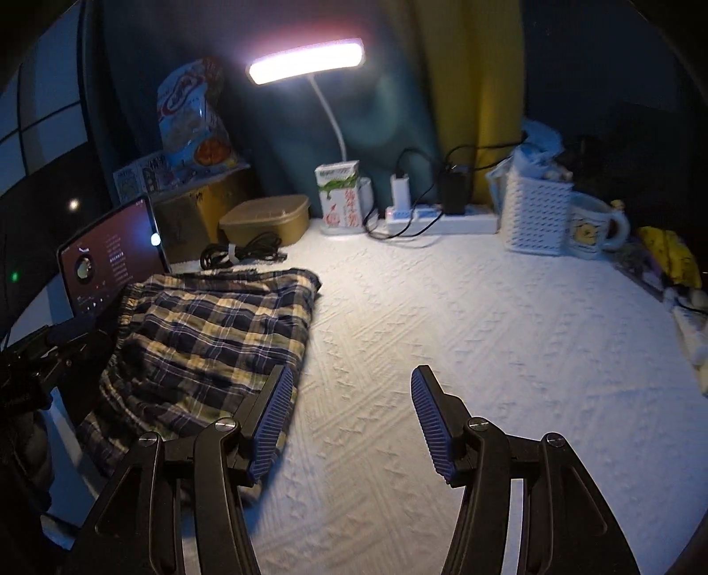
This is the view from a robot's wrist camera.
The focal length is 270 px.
Point (294, 473) or the pants at (207, 336): which one is nearer the camera?
point (294, 473)

What margin of depth does point (234, 203) have over point (357, 282) (cm)?
15.0cm

Depth estimate for point (324, 498), please. Give it in cm.
14.9cm

Compute the depth of point (480, 377) in camera coordinates. Give it in cm.
20.4cm

What is the distance between the camera and point (192, 189) (cm)?
38.3cm

what is distance of point (293, 495) to the camera
Give it in cm.
15.2cm

Determine the distance from the pants at (207, 336) to point (294, 473). Give it in cm.
14.8cm

